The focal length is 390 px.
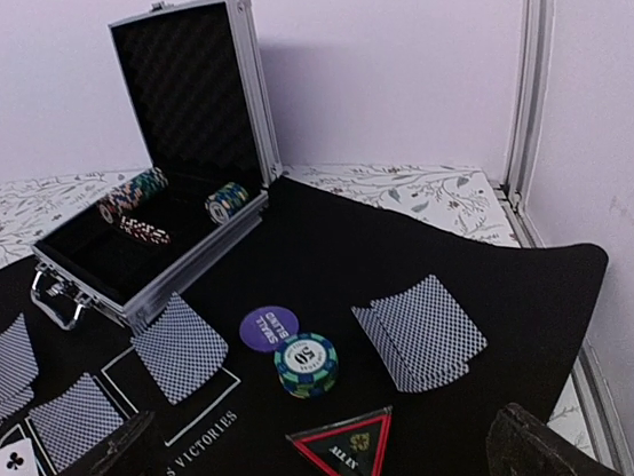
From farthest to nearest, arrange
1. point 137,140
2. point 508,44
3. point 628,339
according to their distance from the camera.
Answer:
point 137,140, point 508,44, point 628,339

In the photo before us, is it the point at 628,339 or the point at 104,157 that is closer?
the point at 628,339

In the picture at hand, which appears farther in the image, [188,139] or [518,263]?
[188,139]

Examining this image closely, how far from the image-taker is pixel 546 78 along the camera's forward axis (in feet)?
1.312

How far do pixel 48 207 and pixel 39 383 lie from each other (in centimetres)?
36.7

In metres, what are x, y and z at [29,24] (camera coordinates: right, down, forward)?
(-0.469, -0.345, 0.448)

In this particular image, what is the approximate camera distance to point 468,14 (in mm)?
396

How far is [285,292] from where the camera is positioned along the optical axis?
12.98 inches

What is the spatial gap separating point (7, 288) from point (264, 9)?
452 mm

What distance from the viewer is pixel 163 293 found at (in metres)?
0.313

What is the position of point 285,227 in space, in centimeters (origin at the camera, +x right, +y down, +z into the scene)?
(-3.3, -1.1, 41.3)

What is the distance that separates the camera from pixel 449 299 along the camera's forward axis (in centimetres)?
29.0

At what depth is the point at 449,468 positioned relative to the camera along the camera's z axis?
0.189 meters

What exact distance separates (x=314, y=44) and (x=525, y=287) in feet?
1.208

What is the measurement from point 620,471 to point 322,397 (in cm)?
21.3

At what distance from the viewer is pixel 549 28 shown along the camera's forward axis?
14.33 inches

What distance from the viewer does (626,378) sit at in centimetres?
21.9

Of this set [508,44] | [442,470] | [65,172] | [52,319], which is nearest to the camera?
[442,470]

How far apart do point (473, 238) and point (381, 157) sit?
0.198 metres

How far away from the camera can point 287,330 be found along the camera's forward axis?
0.960 ft

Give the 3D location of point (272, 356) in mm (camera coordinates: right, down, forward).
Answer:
(-32, 86, 274)

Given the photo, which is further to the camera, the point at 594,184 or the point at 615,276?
the point at 594,184

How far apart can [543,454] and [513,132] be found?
0.497m
